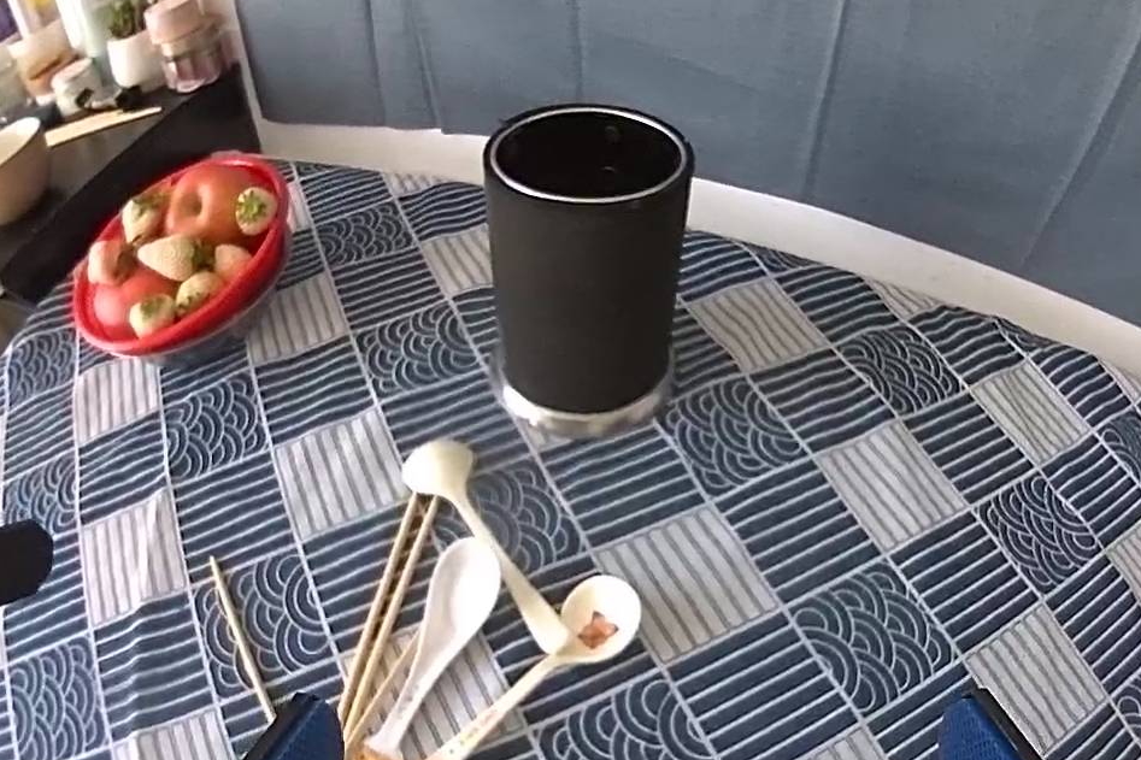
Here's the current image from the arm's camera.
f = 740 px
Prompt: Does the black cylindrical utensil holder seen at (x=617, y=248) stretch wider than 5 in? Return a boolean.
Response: False

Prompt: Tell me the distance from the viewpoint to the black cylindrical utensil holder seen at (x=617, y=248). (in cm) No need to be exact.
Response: 34 cm.

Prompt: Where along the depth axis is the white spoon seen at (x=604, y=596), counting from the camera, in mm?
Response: 372 mm.

